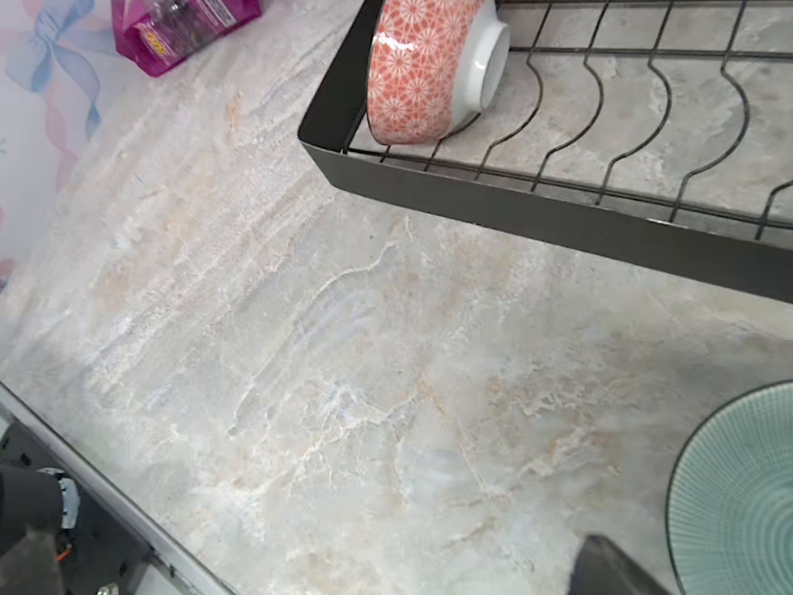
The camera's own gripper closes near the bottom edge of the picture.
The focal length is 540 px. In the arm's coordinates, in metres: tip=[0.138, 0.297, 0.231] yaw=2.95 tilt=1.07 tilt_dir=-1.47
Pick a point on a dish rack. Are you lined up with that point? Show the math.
Dish rack: pixel (697, 132)
Spot straight below the gripper: (539, 591)
Error right in the picture ~ 0.131 m
Error up in the picture ~ 0.218 m
Picture right, in the arm's axes = (cos(yaw), sin(yaw)) = (cos(2.95), sin(2.95)) = (-0.982, 0.190)
Picture up, in the arm's axes = (-sin(yaw), cos(yaw)) = (-0.190, -0.982)
Move = error right * picture right + error up * picture up = 0.131 * (-0.982, 0.190) + 0.218 * (-0.190, -0.982) = (-0.170, -0.189) m
New position = tip + move = (0.138, 0.297) + (-0.170, -0.189) = (-0.032, 0.108) m
Length of the move = sqrt((-0.170)**2 + (-0.189)**2) = 0.254 m
Lined up (within 0.02 m)? 0.254 >= 0.02, so no
